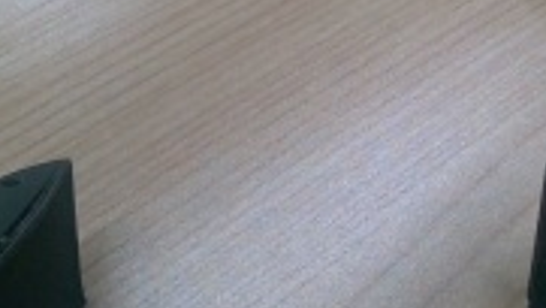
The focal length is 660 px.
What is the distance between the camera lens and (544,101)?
0.124 metres

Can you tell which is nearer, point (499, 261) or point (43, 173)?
point (43, 173)

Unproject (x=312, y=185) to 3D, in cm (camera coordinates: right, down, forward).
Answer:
(0.7, 0.6, 11.4)

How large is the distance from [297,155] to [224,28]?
3.2cm

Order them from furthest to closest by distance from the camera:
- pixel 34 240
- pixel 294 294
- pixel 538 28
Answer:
pixel 538 28
pixel 294 294
pixel 34 240

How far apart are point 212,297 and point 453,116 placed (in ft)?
0.182

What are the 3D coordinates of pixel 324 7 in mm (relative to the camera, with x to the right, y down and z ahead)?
(10, -30, 135)

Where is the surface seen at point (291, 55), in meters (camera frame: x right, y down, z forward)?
(0.003, -0.019, 0.128)

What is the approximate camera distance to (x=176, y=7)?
5.26 inches

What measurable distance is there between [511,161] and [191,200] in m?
0.057

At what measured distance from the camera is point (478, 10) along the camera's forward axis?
13.5 centimetres

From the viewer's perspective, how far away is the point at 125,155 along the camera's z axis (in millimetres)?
116

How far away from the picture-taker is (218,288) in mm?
104

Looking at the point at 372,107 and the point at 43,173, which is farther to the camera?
the point at 372,107

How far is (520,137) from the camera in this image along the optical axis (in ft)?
0.394

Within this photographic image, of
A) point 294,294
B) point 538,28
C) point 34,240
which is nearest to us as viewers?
point 34,240

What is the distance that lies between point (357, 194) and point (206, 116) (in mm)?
31

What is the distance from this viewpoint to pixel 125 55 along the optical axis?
0.127 meters

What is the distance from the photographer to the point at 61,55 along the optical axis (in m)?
0.126

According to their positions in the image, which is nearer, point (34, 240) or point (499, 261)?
point (34, 240)

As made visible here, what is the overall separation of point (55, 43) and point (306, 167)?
0.183 feet

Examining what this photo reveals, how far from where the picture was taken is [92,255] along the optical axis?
4.18 inches

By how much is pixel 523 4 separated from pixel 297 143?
58mm
